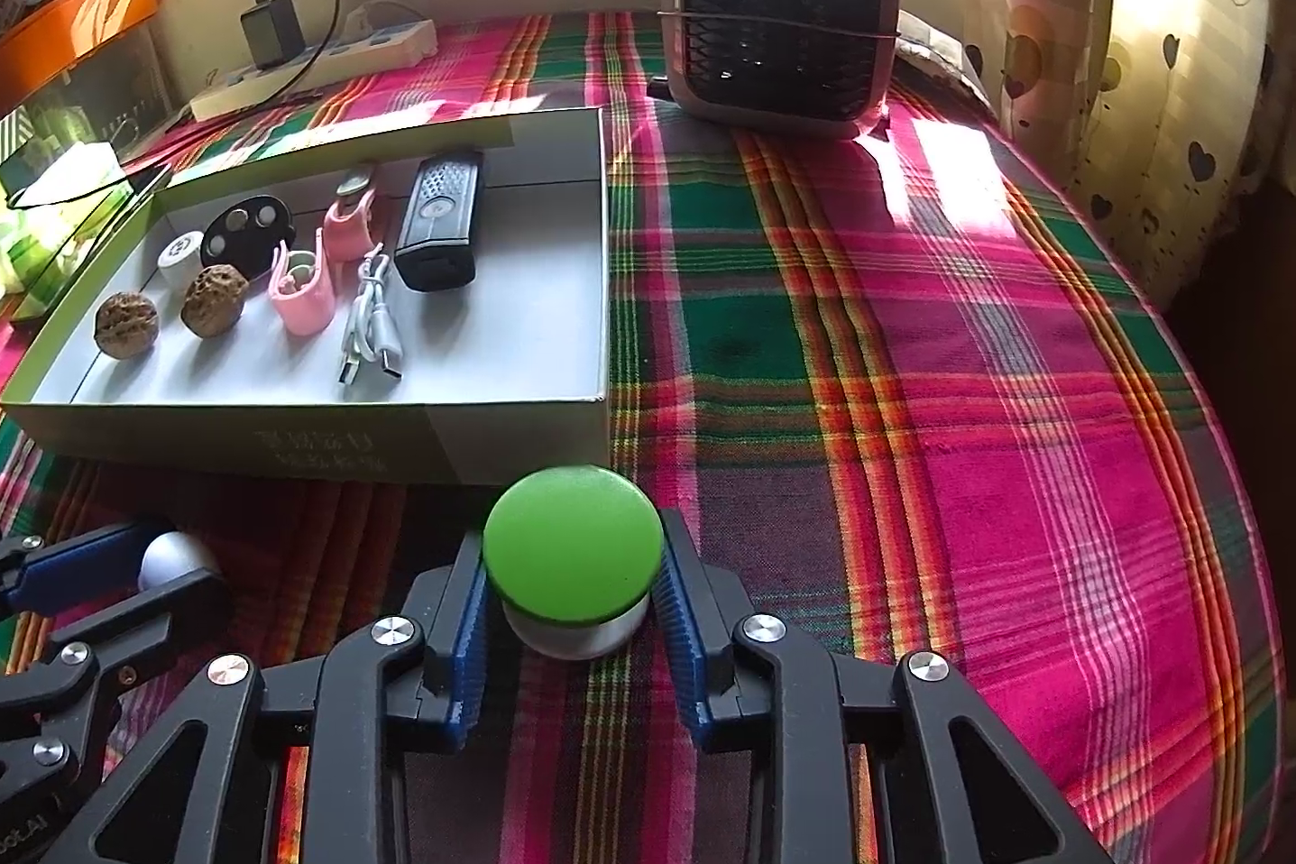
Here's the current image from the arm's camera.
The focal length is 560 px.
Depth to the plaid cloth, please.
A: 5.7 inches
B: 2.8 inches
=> A
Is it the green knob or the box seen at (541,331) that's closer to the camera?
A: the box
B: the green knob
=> B
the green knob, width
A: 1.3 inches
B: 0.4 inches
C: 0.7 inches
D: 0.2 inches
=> A
